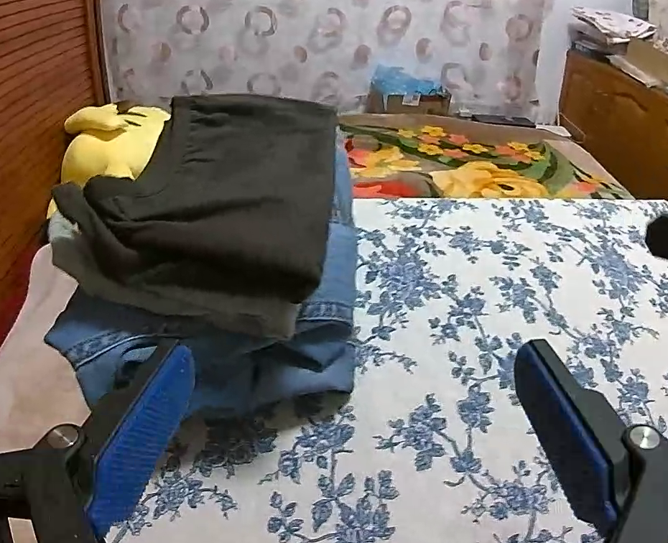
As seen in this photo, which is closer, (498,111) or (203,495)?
(203,495)

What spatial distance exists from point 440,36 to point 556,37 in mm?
612

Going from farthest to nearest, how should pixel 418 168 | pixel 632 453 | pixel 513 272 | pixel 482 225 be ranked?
pixel 418 168 > pixel 482 225 > pixel 513 272 > pixel 632 453

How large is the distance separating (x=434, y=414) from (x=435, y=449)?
25mm

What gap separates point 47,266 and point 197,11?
146.4 cm

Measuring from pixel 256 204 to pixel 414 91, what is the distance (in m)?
1.75

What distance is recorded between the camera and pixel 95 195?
7.58 inches

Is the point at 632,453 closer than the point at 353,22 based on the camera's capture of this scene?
Yes

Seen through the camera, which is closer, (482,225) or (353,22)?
(482,225)

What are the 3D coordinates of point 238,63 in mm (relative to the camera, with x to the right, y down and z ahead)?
(-435, -912, 1791)

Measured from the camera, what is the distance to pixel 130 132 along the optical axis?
86.3 centimetres

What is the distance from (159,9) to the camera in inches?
63.16

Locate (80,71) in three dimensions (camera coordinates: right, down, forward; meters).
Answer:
(-0.606, -0.455, 0.851)

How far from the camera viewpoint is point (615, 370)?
27.3 centimetres

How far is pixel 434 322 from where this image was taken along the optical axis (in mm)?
316

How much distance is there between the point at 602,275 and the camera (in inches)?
14.06

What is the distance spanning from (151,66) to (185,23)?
26.1 centimetres

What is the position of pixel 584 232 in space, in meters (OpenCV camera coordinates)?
(0.261, -0.037, 0.412)

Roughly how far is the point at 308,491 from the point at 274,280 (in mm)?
115

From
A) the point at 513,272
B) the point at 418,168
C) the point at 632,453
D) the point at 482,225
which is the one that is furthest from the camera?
the point at 418,168

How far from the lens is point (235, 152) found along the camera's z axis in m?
0.28

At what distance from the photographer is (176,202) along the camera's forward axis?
201mm

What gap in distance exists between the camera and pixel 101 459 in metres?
0.07
